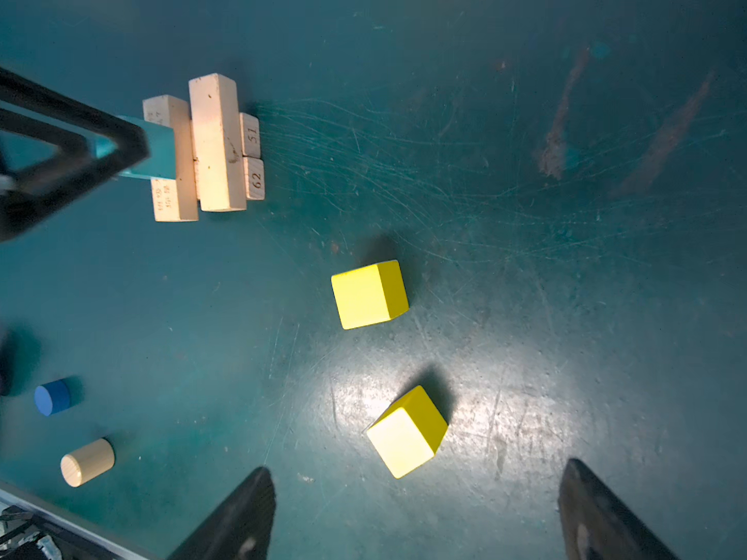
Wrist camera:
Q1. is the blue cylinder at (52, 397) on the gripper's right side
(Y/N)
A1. N.

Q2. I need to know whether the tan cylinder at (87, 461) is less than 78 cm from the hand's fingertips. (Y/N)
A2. Y.

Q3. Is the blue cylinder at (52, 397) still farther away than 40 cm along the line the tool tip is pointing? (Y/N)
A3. N.

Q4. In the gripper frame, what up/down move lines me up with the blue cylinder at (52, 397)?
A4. Down: 16.5 cm.

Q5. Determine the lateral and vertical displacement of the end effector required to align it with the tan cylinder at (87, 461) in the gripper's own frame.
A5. Left: 29.8 cm, then down: 20.0 cm.

